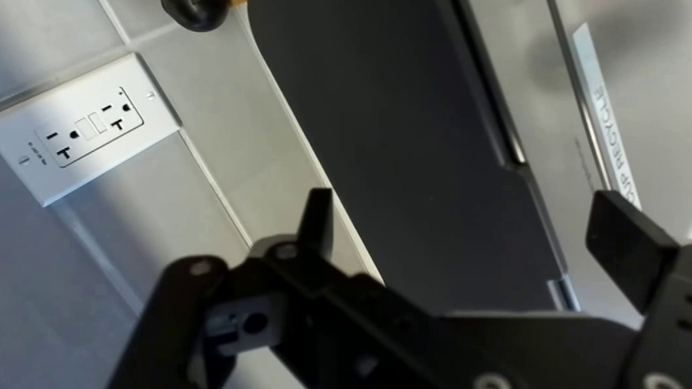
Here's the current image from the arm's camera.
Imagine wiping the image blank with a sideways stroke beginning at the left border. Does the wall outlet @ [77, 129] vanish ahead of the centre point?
Yes.
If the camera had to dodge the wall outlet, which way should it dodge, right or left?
Right.
